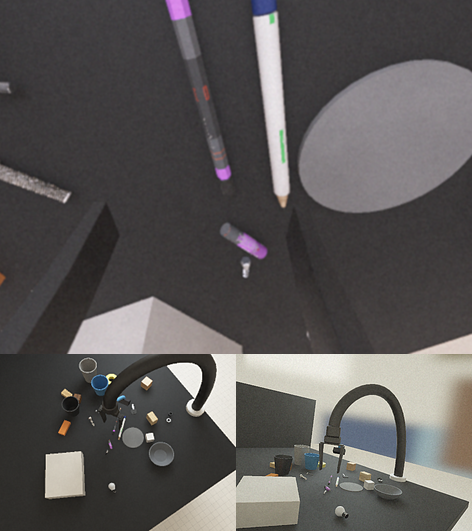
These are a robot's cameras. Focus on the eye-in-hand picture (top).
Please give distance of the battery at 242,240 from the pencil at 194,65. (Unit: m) 0.129 m or so.
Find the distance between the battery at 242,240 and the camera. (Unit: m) Estimated at 0.188 m.
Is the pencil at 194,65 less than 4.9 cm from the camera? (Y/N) N
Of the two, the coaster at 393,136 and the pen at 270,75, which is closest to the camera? The pen sits closer.
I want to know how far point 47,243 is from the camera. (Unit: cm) Maybe 19.4 cm.
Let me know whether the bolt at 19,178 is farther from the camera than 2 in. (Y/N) Y
